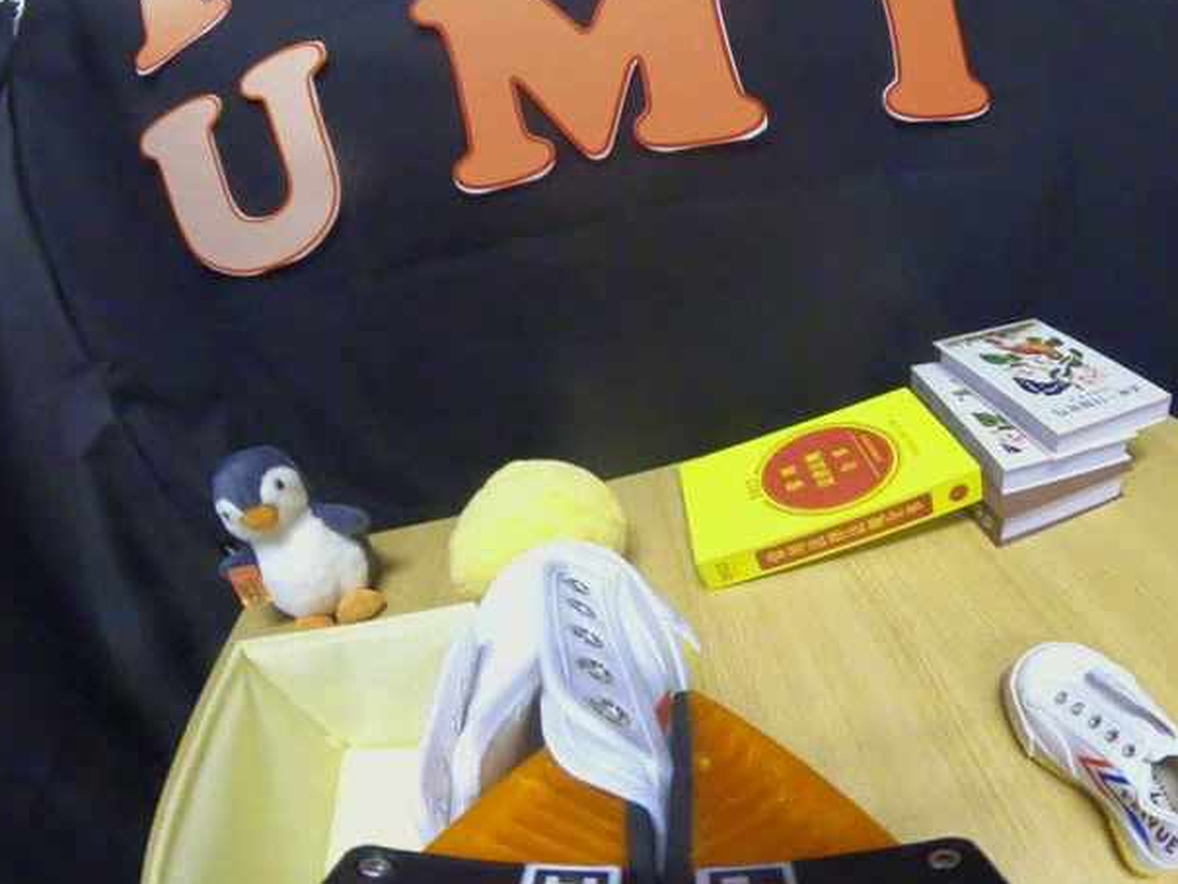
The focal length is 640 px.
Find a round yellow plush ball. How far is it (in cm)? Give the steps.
Position in the image: (534, 513)
Endpoints: (449, 544), (613, 494)
Size in the image = sqrt((613 - 449)**2 + (544 - 494)**2) = 171 px
Real size ~ 15.1 cm
Distance from the camera = focal length * real size / size in the image = 640 * 15.1 / 171 = 56.5 cm
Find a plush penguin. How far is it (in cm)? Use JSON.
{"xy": [293, 536], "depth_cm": 57.4}
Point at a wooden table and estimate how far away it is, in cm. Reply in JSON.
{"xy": [871, 663], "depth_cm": 43.4}
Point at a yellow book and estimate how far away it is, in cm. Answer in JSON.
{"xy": [828, 483], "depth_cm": 56.1}
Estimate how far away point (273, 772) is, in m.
0.325
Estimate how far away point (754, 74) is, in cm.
60.7
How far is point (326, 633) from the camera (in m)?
0.350
